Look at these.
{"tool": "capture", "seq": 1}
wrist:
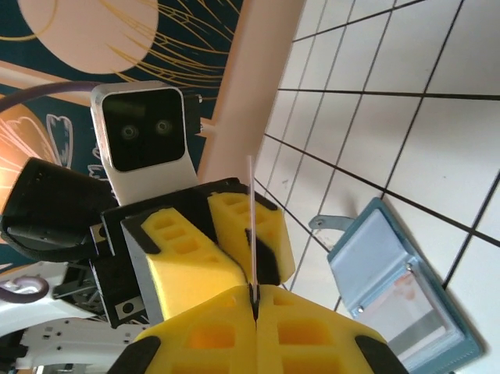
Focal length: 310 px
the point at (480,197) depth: 230 mm
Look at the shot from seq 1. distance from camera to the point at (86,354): 419 mm
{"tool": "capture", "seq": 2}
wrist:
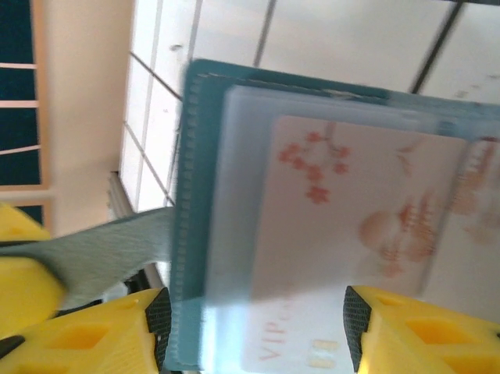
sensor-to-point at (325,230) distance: 91 mm
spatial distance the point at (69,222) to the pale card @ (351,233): 635 mm
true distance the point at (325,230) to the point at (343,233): 6 mm
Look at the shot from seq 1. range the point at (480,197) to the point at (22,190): 323 mm
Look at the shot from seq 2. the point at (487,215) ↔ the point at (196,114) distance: 86 mm
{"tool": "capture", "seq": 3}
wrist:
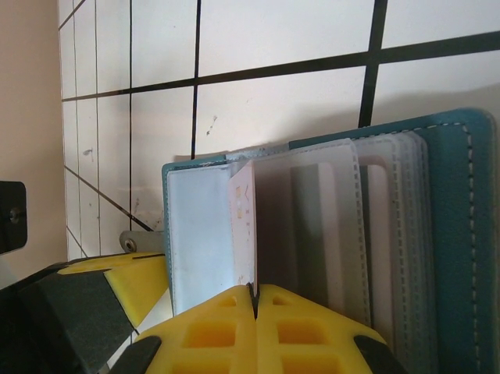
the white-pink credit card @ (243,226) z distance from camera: 110 mm
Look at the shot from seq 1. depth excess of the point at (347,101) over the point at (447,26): 130 mm
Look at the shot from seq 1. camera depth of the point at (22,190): 198 mm
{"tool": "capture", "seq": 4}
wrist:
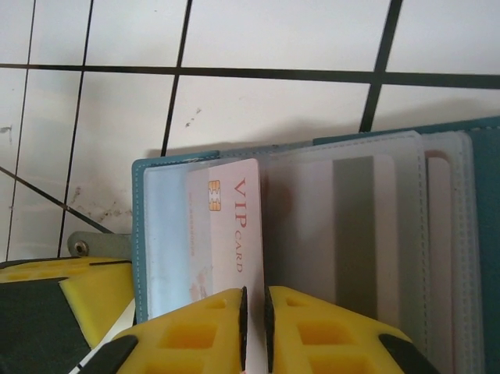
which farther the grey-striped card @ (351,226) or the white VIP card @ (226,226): the white VIP card
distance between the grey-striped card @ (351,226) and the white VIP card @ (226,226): 41 mm
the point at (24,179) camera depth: 270 mm
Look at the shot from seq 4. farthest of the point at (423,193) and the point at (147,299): the point at (147,299)
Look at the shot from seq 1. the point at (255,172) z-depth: 700 mm
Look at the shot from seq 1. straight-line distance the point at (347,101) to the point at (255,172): 317 mm
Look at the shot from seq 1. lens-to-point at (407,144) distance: 306 mm
